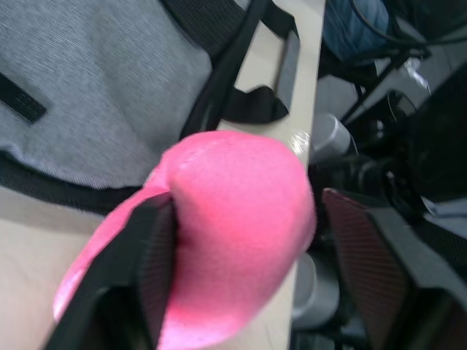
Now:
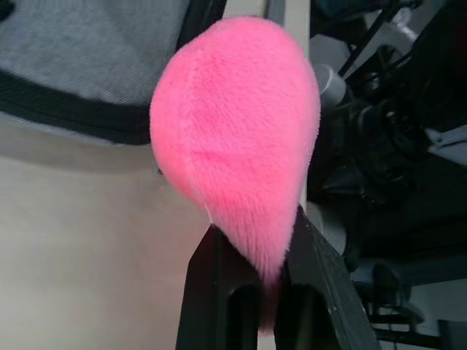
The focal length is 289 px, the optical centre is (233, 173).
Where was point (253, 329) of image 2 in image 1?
on the gripper
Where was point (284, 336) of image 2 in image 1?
on the gripper
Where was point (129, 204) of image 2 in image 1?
hidden
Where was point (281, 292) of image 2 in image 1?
on the gripper
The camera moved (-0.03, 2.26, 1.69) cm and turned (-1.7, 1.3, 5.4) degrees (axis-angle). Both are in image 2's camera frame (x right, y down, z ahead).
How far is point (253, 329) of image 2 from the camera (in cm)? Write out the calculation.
Same point in image 1: it moves with the camera, so can't triangulate
Depth ≈ 6.0 cm
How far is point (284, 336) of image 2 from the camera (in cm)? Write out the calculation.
Same point in image 1: it moves with the camera, so can't triangulate
Depth ≈ 6.4 cm
